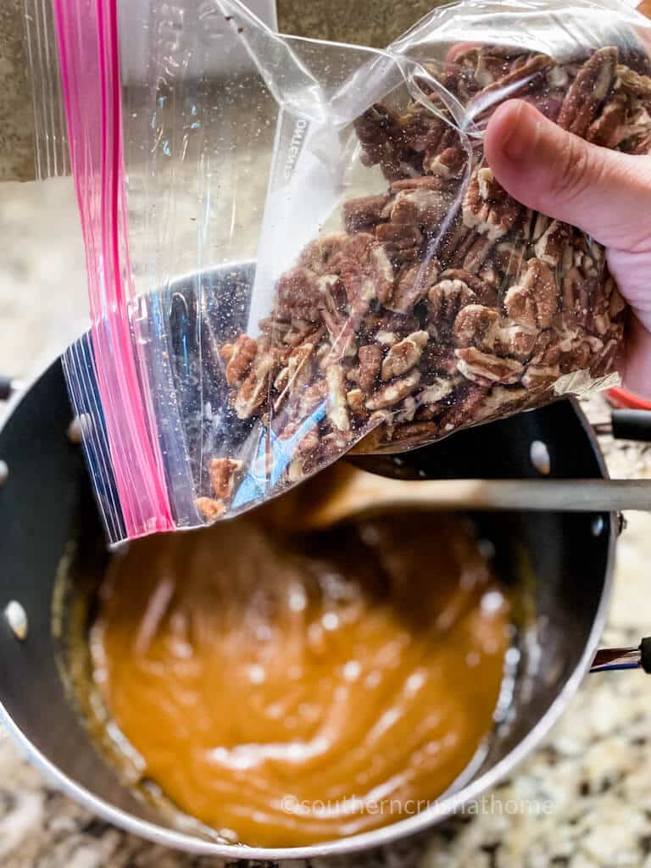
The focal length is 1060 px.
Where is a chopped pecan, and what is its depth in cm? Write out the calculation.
Pixel: (588, 91)
Edges: (569, 130), (611, 46)
Span in the image = √((611 - 569)² + (130 - 46)²) = 94 px
Physical span ≈ 3.0 cm
Distance from the camera = focal length · physical span / span in the image = 1060 · 3.0 / 94 = 33.8 cm
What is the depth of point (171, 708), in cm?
50.1
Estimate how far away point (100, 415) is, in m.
0.400
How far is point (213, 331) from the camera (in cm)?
37.8
